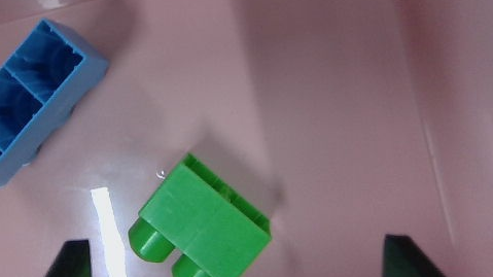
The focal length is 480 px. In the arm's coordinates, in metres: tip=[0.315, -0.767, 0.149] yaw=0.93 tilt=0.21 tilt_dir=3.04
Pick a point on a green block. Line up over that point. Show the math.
Green block: at (204, 229)
Going straight down, the gripper lands at: (243, 189)
Error right in the picture ≈ -0.021 m
Error up in the picture ≈ -0.017 m
Picture right, in the arm's axes = (cos(yaw), sin(yaw)) = (cos(0.93), sin(0.93)) = (0.598, 0.802)
Picture up, in the arm's axes = (-sin(yaw), cos(yaw)) = (-0.802, 0.598)
Move = error right × picture right + error up × picture up = -0.021 × (0.598, 0.802) + (-0.017) × (-0.802, 0.598) = (0.001, -0.027) m
Goal = tip + move = (0.315, -0.767) + (0.001, -0.027) = (0.316, -0.794) m
Length of the move = √(0.001² + (-0.027)²) = 0.027 m
Already lined up (within 0.02 m)? 0.027 ≥ 0.02, so no
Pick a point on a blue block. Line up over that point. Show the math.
Blue block: at (18, 107)
Going straight down, the gripper lands at: (243, 189)
Error right in the picture ≈ -0.131 m
Error up in the picture ≈ 0.052 m
Picture right, in the arm's axes = (cos(yaw), sin(yaw)) = (cos(0.93), sin(0.93)) = (0.598, 0.802)
Picture up, in the arm's axes = (-sin(yaw), cos(yaw)) = (-0.802, 0.598)
Move = error right × picture right + error up × picture up = -0.131 × (0.598, 0.802) + 0.052 × (-0.802, 0.598) = (-0.120, -0.074) m
Goal = tip + move = (0.315, -0.767) + (-0.120, -0.074) = (0.195, -0.841) m
Length of the move = √((-0.120)² + (-0.074)²) = 0.141 m
Already lined up (within 0.02 m)? 0.141 ≥ 0.02, so no
